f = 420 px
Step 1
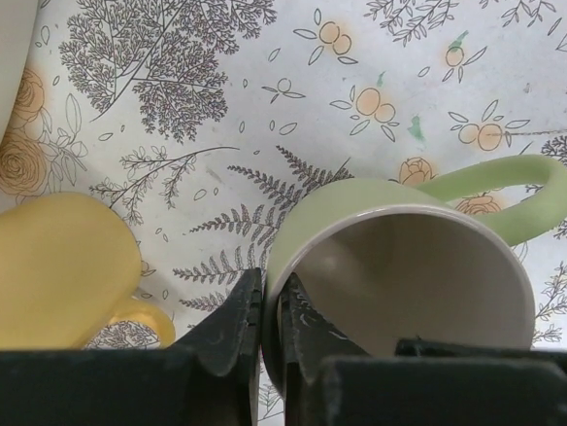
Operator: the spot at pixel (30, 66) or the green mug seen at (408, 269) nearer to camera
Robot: The green mug seen at (408, 269) is closer.
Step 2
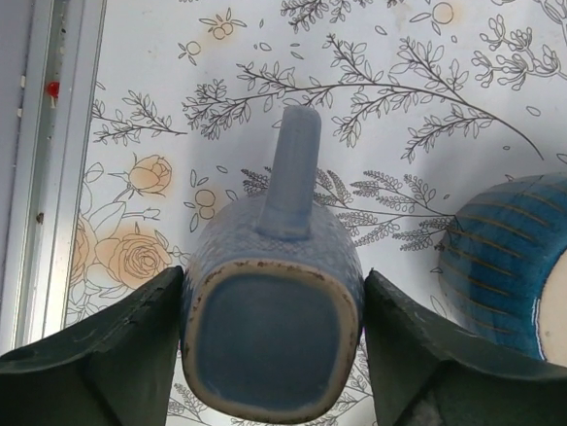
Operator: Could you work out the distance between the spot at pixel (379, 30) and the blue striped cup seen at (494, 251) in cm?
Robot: Roughly 10.3 centimeters.
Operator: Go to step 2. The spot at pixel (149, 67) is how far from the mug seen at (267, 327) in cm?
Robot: My estimate is 13.0 centimeters.
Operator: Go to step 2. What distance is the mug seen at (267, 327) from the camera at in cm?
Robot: Close to 10.3 centimeters.
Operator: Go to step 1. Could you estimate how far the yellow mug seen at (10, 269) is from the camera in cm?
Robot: It's roughly 16.8 centimeters from the lens.
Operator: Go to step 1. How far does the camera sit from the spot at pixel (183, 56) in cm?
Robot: The camera is 20.8 centimeters from the spot at pixel (183, 56).
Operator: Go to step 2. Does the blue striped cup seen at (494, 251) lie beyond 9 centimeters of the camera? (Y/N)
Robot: Y
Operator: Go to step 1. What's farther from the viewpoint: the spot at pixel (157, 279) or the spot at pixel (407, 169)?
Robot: The spot at pixel (157, 279) is the more distant one.
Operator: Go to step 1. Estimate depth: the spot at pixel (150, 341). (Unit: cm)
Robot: Approximately 26.1 centimeters.
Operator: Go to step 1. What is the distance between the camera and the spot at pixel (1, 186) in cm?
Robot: That's 24.0 centimeters.
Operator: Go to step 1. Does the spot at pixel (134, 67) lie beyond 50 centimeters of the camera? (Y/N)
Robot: N
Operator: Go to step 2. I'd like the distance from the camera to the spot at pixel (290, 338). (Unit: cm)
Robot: Close to 10.3 centimeters.
